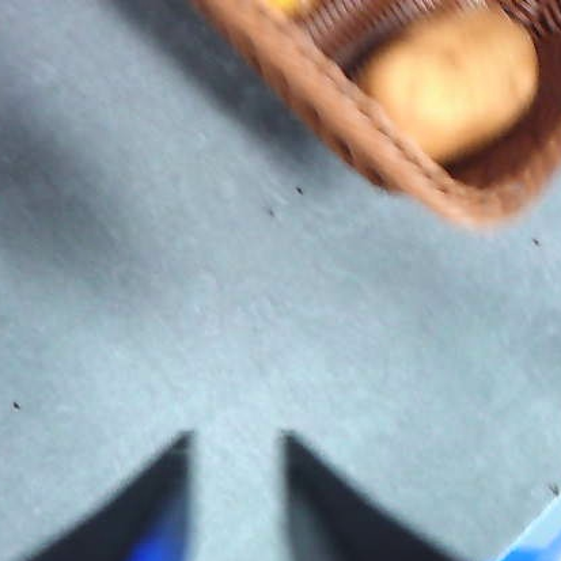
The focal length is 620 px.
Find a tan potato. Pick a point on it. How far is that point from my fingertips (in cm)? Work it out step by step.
Where the fingertips would meet: pixel (236, 451), depth ~ 13.3 cm
Tan potato: pixel (454, 80), depth ~ 31.4 cm
Ahead = object depth - fingertip depth = 31.4 - 13.3 = 18.1 cm
Right of the fingertips ~ 11.0 cm
Down from the fingertips ~ -15.2 cm
Total distance = sqrt(ahead**2 + right**2 + down**2) = sqrt(18.1**2 + 11.0**2 + (-15.2)**2) = 26.1 cm
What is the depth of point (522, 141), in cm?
29.5
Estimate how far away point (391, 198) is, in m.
0.40
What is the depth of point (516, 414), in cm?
38.9
